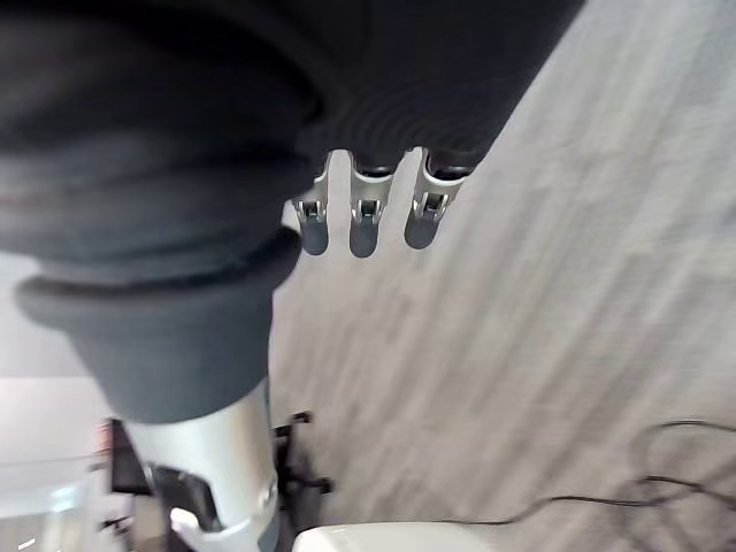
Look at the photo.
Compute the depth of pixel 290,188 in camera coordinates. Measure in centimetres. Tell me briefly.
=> Seen from the camera, pixel 290,188 lies at a depth of 6.0 cm.
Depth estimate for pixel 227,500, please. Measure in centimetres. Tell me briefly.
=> The estimated depth of pixel 227,500 from the camera is 12.4 cm.
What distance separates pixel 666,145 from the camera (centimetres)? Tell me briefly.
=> Pixel 666,145 has a depth from the camera of 51.2 cm.
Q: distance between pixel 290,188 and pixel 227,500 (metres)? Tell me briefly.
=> The distance separating pixel 290,188 and pixel 227,500 is roughly 0.118 m.
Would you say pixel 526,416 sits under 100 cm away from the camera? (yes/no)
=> Yes.
